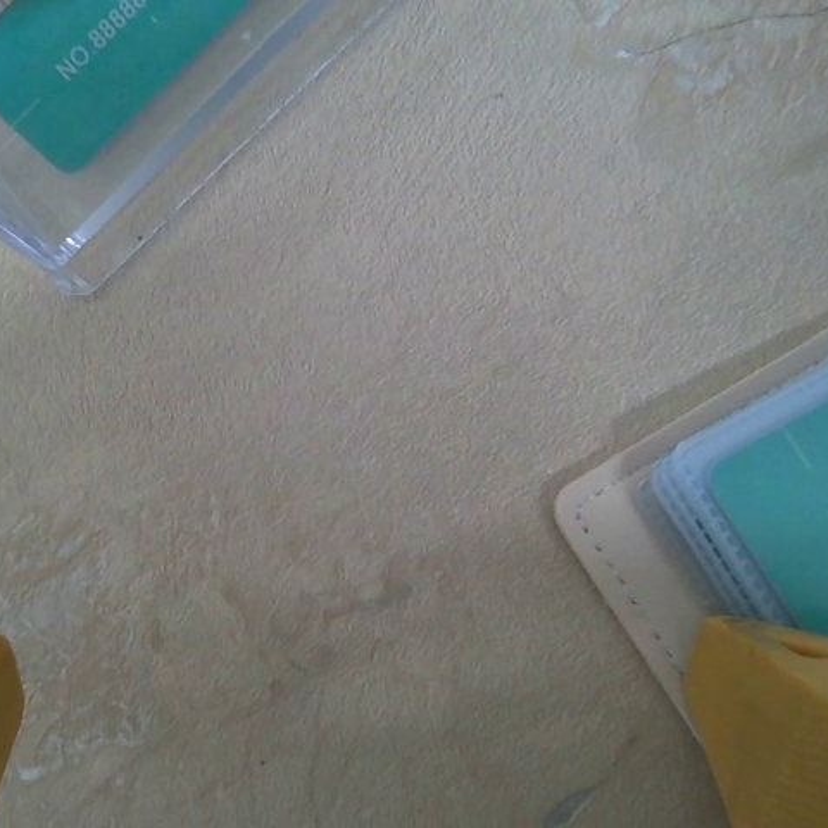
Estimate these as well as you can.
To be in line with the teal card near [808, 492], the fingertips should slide 6.1 centimeters right.
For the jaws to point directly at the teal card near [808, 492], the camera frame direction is up.
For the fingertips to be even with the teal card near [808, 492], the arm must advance 0.5 centimeters.
